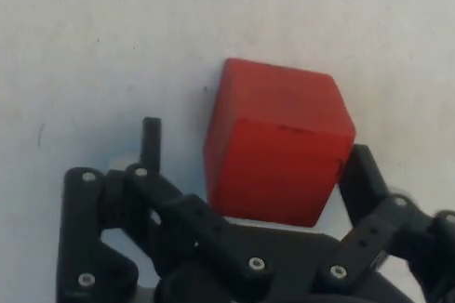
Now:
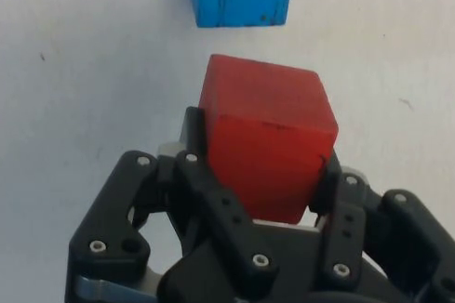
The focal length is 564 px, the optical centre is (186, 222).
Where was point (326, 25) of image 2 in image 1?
out of view
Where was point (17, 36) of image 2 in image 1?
out of view
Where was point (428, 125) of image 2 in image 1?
out of view
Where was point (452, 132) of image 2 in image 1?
out of view
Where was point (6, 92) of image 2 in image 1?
out of view
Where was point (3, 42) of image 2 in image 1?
out of view
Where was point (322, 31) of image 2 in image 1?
out of view
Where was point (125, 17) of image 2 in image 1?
out of view
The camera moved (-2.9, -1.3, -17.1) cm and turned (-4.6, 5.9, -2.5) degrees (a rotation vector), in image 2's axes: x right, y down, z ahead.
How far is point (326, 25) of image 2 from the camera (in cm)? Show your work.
Match in image 1: out of view, so can't triangulate
Depth ~ 36.7 cm
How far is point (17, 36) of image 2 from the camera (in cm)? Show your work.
Match in image 1: out of view, so can't triangulate
Depth ~ 36.0 cm
